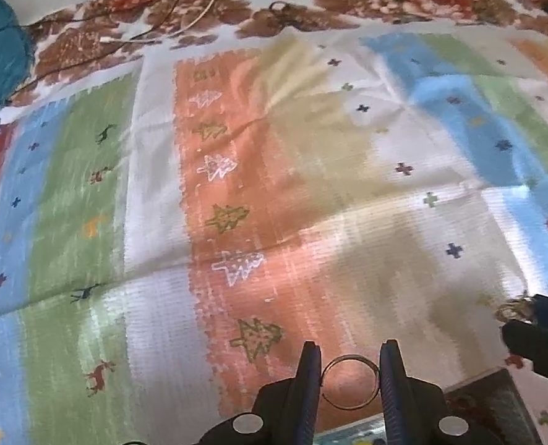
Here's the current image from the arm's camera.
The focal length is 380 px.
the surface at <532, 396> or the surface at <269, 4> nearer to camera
the surface at <532, 396>
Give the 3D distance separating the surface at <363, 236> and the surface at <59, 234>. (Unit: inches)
~12.4 inches
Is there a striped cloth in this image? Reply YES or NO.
YES
